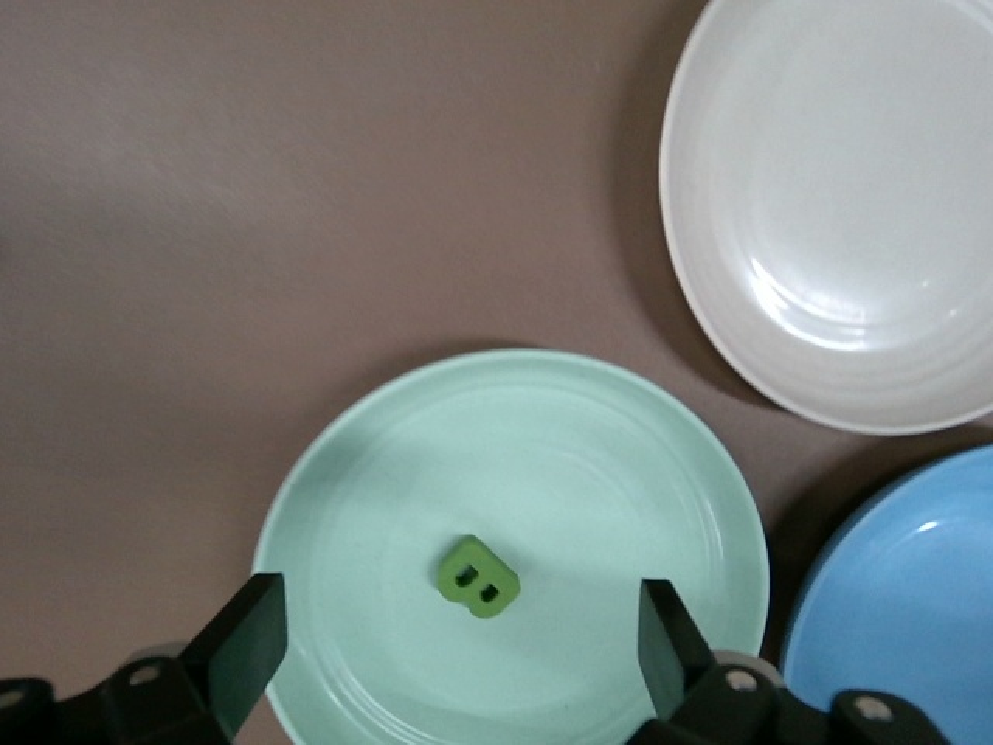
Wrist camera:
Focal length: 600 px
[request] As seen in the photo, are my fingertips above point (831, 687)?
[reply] yes
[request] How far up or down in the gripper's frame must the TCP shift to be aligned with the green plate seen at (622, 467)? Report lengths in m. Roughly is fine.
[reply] 0.02 m up
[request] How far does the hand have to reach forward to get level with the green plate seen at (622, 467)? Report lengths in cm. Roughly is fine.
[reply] approx. 8 cm
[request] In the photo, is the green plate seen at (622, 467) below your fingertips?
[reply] no
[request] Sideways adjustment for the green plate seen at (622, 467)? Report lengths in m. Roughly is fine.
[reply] 0.06 m right
